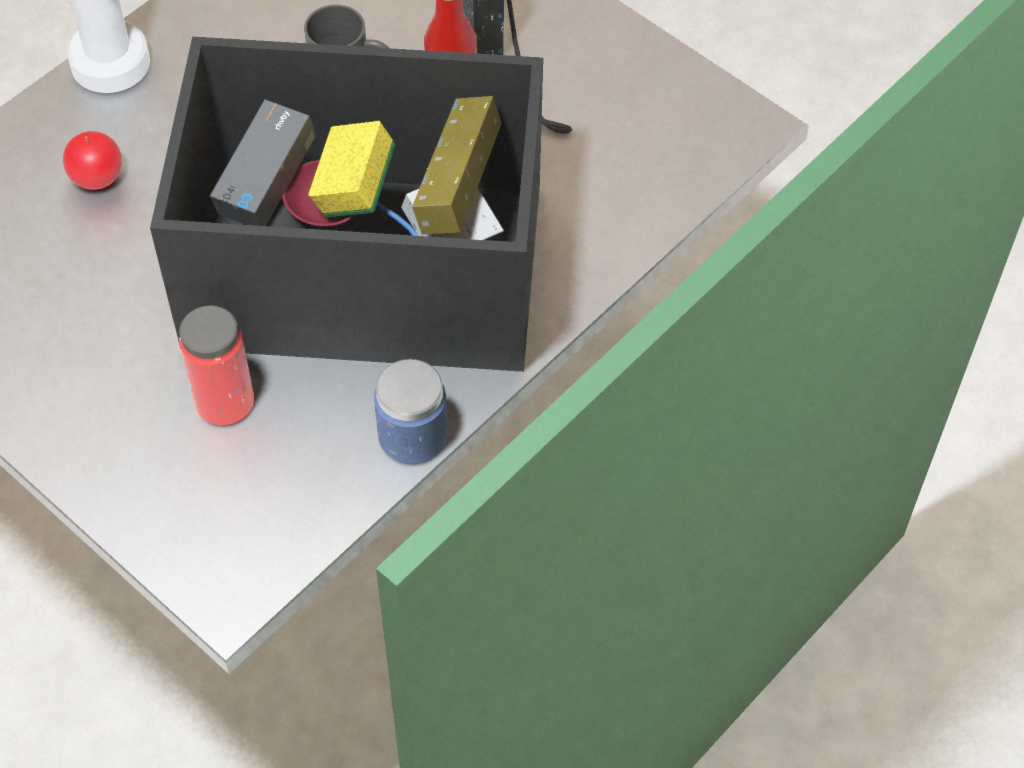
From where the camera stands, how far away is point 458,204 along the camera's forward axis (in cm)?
197.6

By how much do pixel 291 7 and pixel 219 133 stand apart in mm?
282

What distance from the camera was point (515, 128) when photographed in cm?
214.5

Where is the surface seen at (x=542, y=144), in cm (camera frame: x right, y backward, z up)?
(3.6, -228.0, 28.4)

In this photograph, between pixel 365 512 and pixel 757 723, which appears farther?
pixel 757 723

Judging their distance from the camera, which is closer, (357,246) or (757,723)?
(357,246)

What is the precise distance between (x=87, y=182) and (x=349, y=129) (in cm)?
35.6

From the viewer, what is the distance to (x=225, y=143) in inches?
86.83

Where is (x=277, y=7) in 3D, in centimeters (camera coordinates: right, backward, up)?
(-29.2, -239.6, 47.0)

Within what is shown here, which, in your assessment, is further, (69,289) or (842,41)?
(842,41)

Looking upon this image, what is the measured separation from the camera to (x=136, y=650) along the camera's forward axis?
2682 millimetres

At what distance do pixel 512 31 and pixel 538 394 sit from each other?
2.321 ft

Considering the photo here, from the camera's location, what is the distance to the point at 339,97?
2123 millimetres

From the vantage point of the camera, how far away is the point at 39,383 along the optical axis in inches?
82.47

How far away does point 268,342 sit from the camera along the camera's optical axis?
6.875 ft

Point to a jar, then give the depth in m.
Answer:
(410, 411), 1.960 m

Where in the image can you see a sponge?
[352,169]

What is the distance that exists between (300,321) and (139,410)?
20.2cm

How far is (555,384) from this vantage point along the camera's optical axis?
9.589 feet
